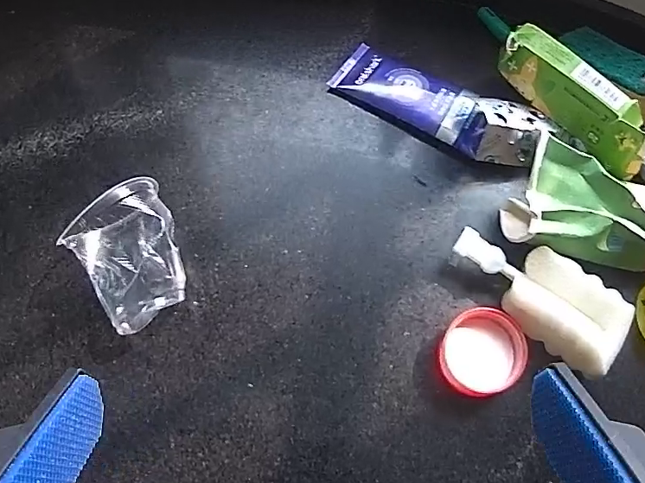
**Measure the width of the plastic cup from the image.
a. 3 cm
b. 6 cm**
b

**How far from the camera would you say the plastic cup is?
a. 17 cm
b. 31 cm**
b

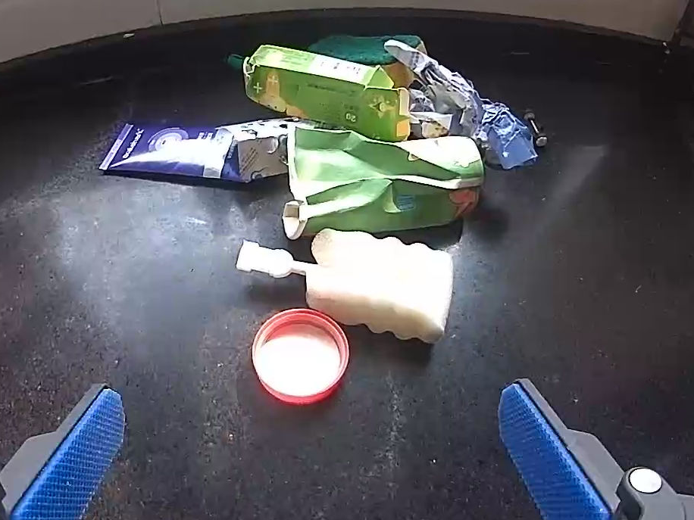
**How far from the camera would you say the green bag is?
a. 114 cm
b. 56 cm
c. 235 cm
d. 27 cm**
d

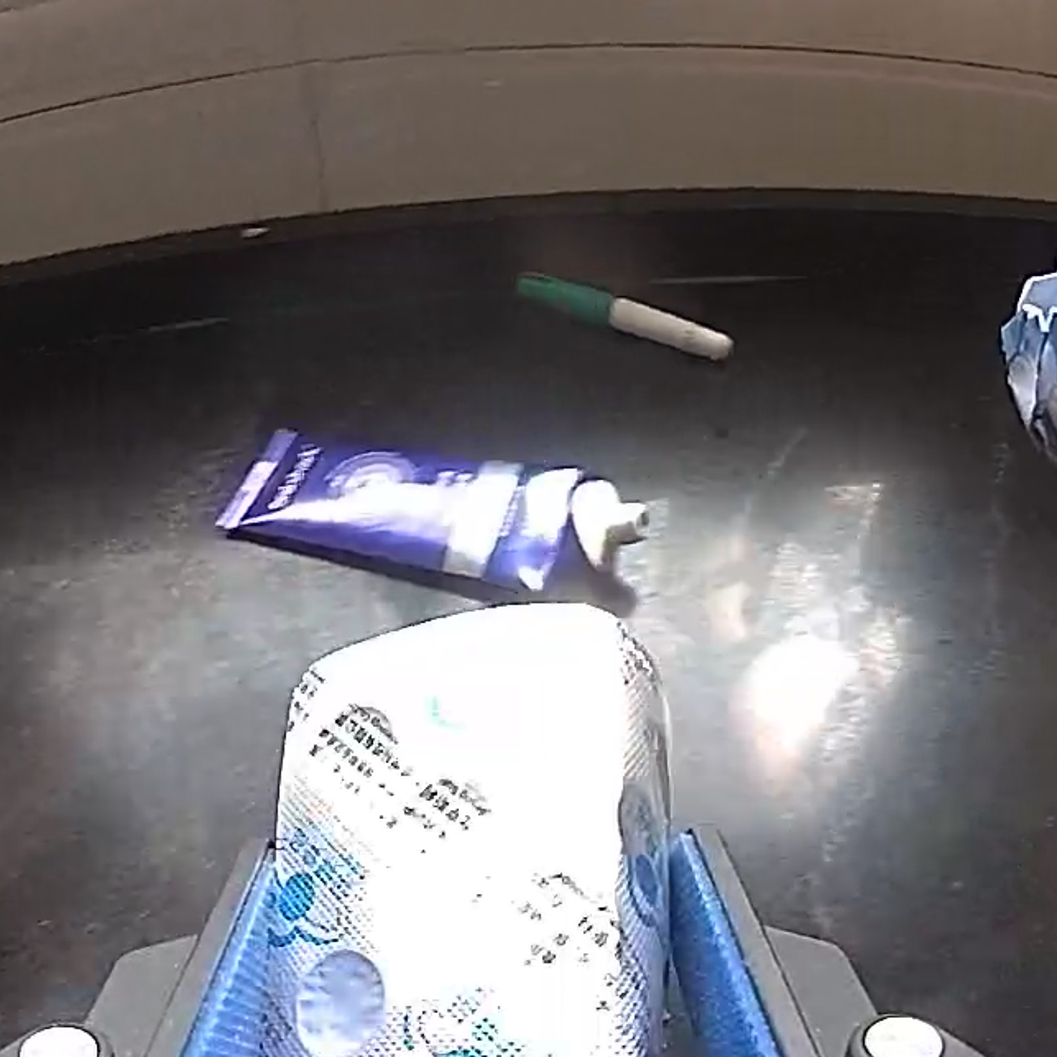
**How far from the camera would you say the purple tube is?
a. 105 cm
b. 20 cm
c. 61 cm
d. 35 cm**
d

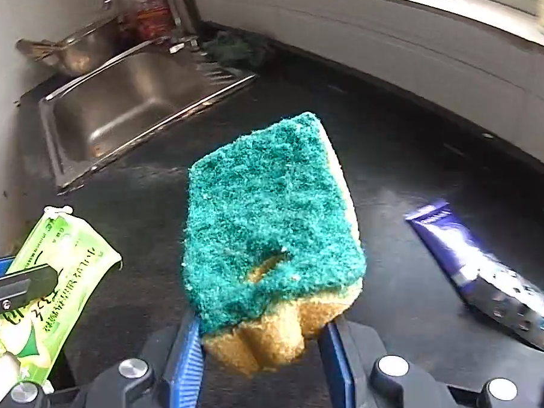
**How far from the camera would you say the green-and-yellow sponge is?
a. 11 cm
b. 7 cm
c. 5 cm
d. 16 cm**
a

